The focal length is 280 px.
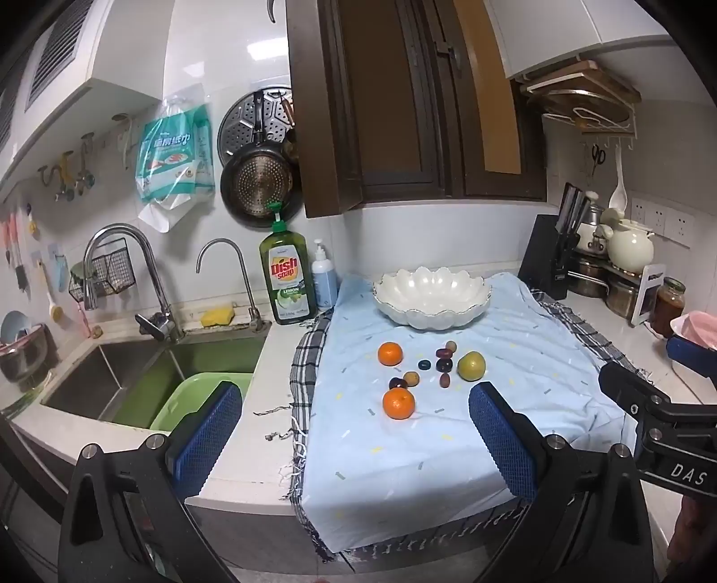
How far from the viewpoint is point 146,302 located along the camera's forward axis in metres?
0.730

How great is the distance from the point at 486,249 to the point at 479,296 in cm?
23.5

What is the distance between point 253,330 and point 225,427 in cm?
63.6

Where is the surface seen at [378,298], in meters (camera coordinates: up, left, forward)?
(0.016, -0.054, 0.646)

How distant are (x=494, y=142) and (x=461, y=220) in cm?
31.8

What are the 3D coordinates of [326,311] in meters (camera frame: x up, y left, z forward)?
(-0.018, 0.074, 0.700)

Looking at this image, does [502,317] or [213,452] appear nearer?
[213,452]

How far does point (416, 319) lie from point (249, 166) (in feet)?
1.723

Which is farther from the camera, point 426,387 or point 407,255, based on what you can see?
point 407,255

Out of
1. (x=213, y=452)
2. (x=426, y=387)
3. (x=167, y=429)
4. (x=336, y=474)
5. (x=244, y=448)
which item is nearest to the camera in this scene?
(x=213, y=452)

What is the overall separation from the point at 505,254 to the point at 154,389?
1.105 metres

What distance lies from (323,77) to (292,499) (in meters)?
0.591

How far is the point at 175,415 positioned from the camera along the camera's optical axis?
22.65 inches

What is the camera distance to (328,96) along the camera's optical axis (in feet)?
1.129

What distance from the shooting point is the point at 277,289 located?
633mm

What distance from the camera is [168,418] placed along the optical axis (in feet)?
1.802

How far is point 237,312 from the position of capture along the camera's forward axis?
75.7 cm

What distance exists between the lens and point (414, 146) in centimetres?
76.2

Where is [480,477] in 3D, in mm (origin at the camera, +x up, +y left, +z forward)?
(-208, -150, 259)

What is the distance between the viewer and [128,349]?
0.652m

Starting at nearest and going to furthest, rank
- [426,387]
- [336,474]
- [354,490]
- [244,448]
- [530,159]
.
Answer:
[354,490]
[336,474]
[244,448]
[426,387]
[530,159]

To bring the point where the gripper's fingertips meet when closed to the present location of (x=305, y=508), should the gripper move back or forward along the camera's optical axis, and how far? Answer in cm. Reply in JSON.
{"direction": "forward", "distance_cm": 12.3}

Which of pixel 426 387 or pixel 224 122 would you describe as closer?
pixel 426 387

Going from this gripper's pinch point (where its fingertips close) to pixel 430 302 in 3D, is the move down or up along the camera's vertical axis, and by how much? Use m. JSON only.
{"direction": "up", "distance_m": 0.041}

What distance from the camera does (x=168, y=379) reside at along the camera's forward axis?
25.30 inches

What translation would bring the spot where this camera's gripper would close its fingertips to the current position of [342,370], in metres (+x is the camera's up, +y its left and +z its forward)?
(-0.082, 0.023, 0.352)

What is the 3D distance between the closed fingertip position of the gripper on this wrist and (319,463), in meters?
0.245
